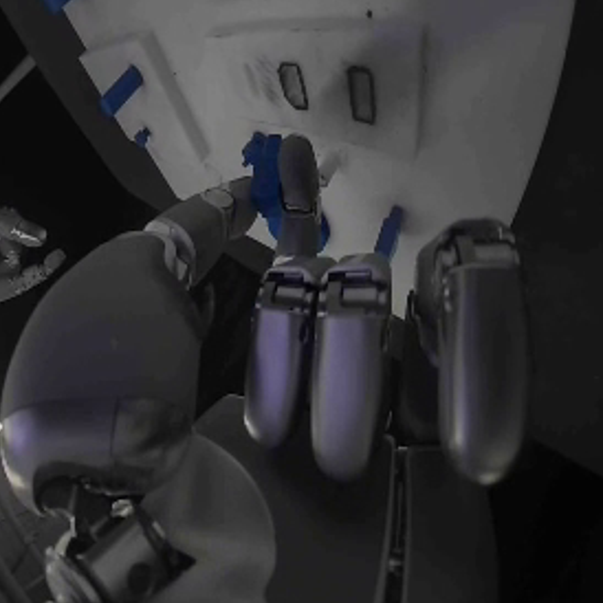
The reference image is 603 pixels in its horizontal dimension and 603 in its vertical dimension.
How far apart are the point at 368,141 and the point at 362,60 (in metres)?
0.04

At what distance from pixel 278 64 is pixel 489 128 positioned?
0.328ft

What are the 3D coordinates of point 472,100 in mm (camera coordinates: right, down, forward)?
(72, -60, 102)

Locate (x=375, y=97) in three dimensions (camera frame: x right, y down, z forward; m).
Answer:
(0.035, -0.068, 0.117)

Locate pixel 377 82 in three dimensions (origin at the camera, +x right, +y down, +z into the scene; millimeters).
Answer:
(35, -70, 110)

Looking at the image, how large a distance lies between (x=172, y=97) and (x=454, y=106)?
0.621 ft

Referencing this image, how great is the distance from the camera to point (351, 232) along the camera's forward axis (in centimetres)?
22.3

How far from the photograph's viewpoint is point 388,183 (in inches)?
6.48

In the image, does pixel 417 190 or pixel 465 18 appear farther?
pixel 417 190

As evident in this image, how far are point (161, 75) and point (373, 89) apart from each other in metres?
0.15

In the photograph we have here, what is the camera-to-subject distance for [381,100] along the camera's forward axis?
11.6 cm

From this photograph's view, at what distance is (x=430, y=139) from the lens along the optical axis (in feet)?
0.42

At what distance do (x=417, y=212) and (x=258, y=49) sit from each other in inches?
4.48

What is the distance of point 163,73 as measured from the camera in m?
0.17

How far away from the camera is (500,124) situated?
10.2 cm

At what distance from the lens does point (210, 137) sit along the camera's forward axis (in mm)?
222

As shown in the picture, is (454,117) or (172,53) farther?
(172,53)

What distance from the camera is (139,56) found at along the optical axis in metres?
0.16

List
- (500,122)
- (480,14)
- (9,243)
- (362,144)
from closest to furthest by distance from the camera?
(480,14) < (500,122) < (362,144) < (9,243)

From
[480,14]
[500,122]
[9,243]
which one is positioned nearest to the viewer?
[480,14]

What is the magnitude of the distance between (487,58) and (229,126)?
0.562 ft

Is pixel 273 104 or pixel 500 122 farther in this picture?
pixel 273 104

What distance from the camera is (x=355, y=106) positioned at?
0.412 ft
